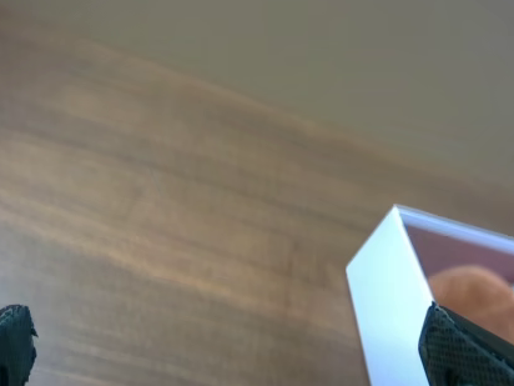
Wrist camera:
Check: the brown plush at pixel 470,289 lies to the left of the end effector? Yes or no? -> No.
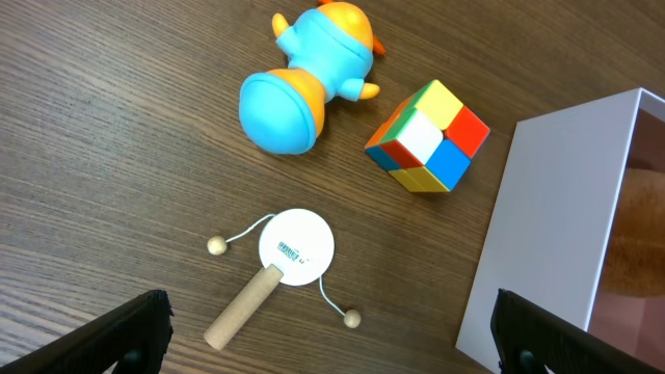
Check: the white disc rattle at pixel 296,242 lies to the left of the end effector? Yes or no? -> Yes.
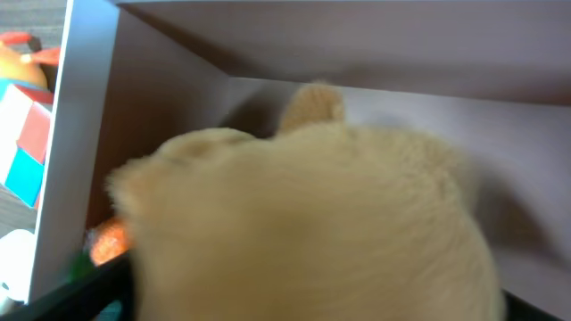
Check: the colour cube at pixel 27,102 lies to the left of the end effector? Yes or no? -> Yes.
